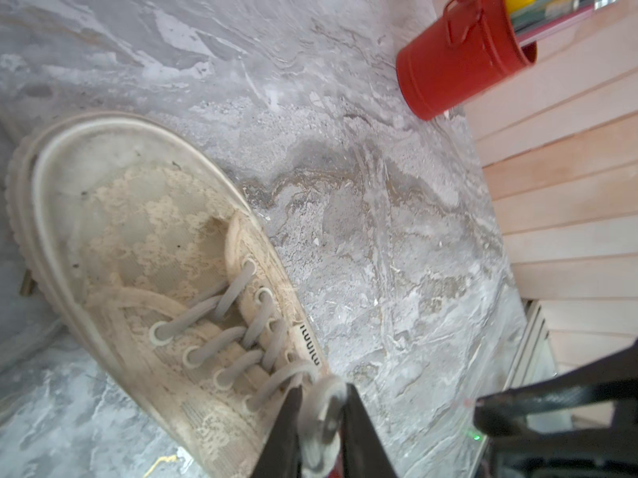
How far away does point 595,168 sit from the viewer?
1.363 ft

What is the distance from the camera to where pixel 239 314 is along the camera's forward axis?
0.12 m

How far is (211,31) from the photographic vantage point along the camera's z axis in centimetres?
19.1

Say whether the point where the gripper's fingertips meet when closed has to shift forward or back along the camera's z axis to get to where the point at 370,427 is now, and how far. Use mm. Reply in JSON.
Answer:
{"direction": "back", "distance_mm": 22}

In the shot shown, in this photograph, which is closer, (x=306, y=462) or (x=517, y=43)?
(x=306, y=462)

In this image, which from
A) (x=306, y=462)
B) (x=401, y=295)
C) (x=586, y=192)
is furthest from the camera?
(x=586, y=192)

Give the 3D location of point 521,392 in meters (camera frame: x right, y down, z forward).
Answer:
(0.088, 0.063, 0.114)

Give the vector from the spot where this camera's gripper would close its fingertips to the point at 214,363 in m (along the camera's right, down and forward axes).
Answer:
(-0.045, -0.004, 0.017)

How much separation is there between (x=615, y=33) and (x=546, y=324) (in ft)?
1.54

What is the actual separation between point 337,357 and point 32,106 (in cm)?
23.3

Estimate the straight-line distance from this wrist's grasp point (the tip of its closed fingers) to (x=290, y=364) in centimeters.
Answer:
3.0

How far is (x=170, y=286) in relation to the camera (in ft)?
0.40

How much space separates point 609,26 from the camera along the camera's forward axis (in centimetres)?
35.9

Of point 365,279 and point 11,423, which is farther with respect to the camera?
point 365,279

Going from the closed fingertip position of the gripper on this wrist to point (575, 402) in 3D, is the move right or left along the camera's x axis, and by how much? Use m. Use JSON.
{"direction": "right", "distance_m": 0.105}

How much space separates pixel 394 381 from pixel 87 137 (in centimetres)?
27.6

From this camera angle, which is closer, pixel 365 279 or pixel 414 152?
pixel 365 279

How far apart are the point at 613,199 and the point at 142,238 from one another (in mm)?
616

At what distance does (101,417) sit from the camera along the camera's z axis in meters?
0.13

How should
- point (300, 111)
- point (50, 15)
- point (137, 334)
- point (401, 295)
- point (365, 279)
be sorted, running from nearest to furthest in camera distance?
point (137, 334), point (50, 15), point (300, 111), point (365, 279), point (401, 295)

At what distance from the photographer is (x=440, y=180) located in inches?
14.02

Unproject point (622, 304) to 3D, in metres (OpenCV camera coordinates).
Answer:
(0.522, 0.105, 0.453)

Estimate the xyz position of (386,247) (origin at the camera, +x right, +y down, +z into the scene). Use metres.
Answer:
(0.069, 0.008, 0.274)

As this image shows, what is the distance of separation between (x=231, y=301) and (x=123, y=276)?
0.04 meters

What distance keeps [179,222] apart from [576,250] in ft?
2.04

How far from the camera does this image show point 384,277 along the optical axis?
26.7 cm

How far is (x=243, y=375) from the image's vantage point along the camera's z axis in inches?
4.44
